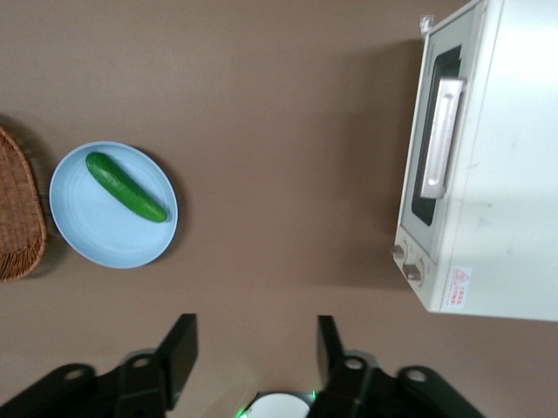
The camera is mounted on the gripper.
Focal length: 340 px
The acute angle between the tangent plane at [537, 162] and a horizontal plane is 1 deg.
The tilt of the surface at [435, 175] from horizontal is 28 deg.
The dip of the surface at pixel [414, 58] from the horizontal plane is 0 deg.
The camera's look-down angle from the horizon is 75 deg.
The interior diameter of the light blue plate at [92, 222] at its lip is 21.2 centimeters.
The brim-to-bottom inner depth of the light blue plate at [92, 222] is 2.0 centimeters.
